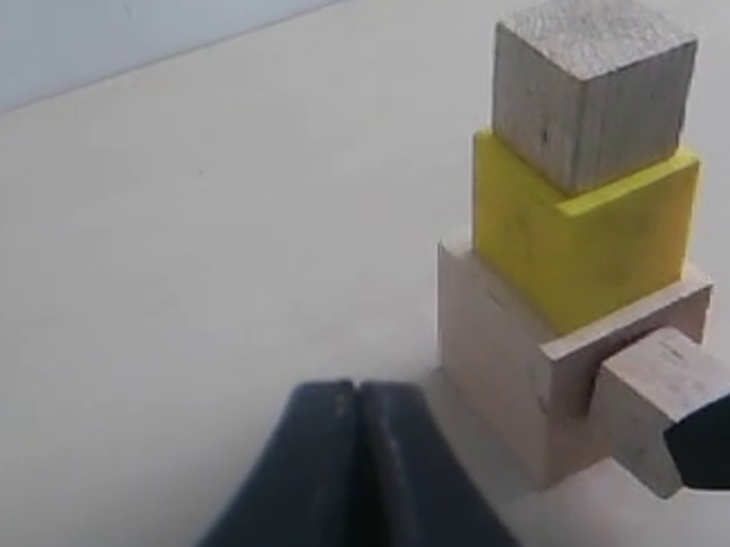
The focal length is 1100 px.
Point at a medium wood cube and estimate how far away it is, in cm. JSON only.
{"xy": [594, 85], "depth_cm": 33.1}
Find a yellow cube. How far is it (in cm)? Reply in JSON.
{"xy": [572, 233], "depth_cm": 35.4}
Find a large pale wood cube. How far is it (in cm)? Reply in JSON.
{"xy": [494, 358], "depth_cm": 41.6}
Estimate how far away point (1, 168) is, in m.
0.591
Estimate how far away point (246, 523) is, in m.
0.086
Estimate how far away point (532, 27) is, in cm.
35.2
